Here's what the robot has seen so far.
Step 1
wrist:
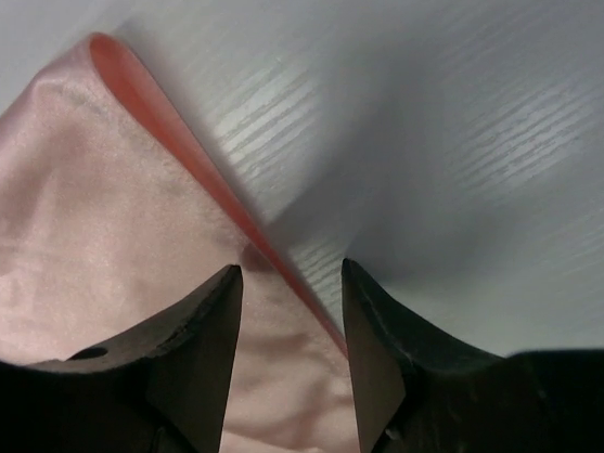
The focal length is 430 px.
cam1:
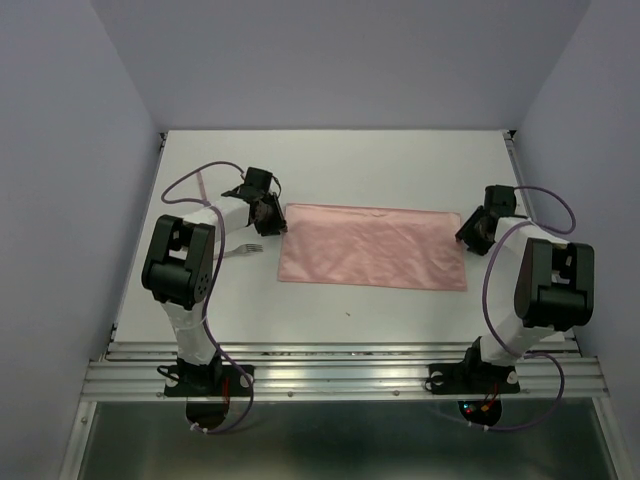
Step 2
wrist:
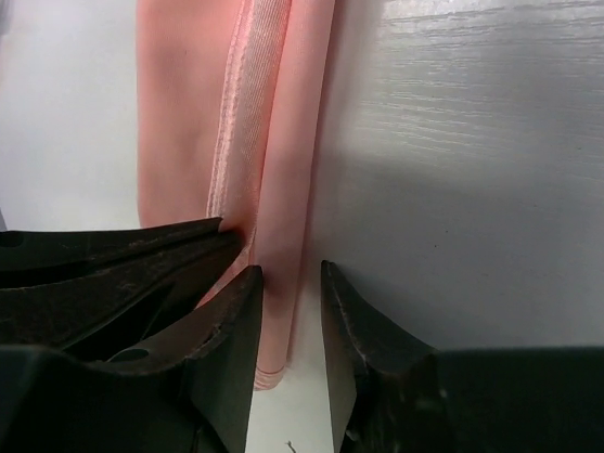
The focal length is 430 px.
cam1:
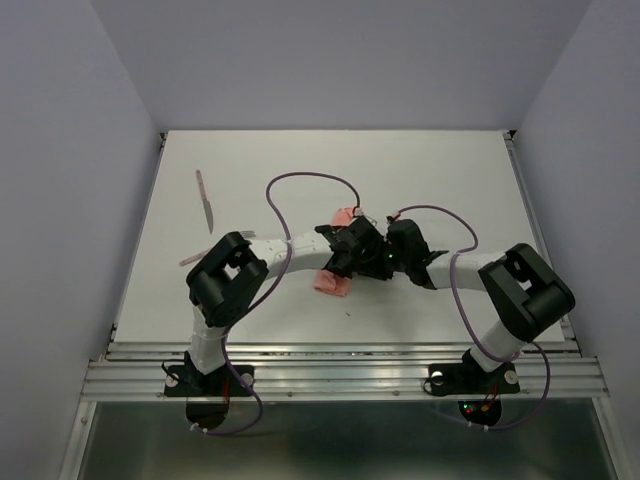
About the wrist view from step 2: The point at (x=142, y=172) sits 192 millimetres from the camera.
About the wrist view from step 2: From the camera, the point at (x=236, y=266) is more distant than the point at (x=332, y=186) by 33 millimetres.
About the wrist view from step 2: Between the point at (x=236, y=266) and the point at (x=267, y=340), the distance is 34 millimetres.
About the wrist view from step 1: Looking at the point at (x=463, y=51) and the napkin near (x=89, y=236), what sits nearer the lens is the point at (x=463, y=51).
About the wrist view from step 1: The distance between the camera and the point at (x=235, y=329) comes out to 125 millimetres.
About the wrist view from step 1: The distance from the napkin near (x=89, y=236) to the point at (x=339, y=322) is 105 millimetres.
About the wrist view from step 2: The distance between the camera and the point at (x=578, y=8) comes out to 77 millimetres.
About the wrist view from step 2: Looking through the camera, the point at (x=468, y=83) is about 96 millimetres away.
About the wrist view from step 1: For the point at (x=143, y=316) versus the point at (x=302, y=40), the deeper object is the point at (x=143, y=316).
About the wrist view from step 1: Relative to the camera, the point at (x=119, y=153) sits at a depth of 153 millimetres.
